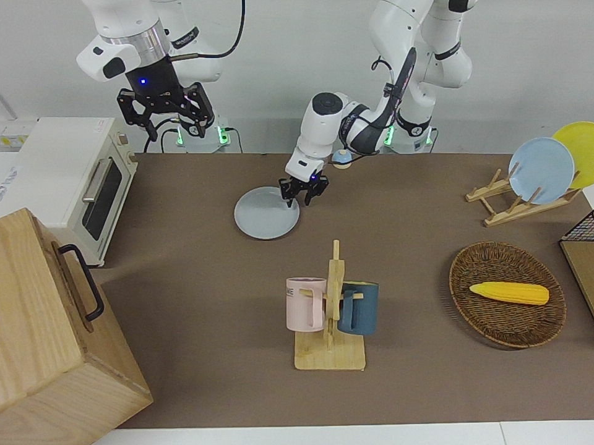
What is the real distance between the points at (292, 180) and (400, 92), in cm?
34.8
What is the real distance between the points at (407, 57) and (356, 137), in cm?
20.4
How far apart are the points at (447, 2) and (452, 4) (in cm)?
1.5
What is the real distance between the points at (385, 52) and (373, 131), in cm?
17.4
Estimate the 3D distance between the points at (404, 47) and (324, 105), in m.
0.22
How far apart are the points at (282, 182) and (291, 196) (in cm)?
5.7
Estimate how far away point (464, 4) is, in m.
0.85
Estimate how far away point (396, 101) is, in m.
0.88
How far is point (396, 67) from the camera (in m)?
0.85
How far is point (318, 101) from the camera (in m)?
0.84
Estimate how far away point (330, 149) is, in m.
0.92
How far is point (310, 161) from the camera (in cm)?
91.9
